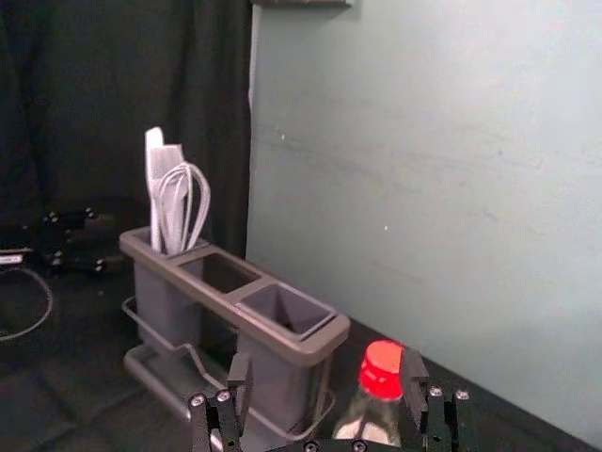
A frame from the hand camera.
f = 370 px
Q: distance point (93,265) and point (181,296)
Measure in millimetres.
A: 141 mm
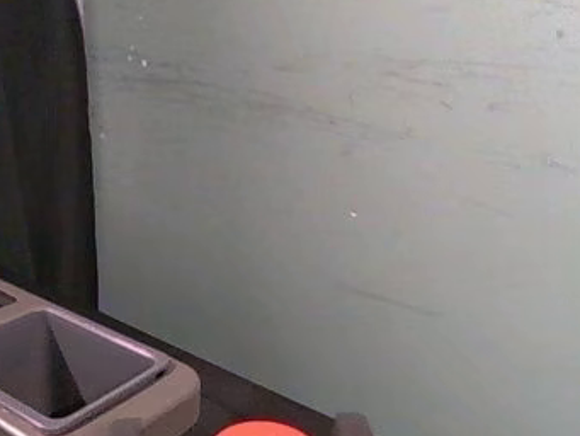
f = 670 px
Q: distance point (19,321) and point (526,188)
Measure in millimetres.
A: 530 mm
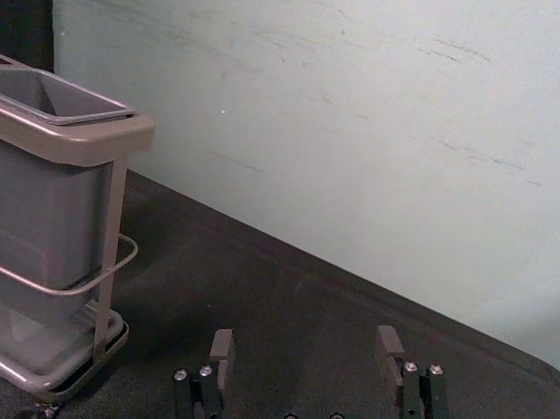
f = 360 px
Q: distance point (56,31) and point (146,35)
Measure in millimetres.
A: 229 mm
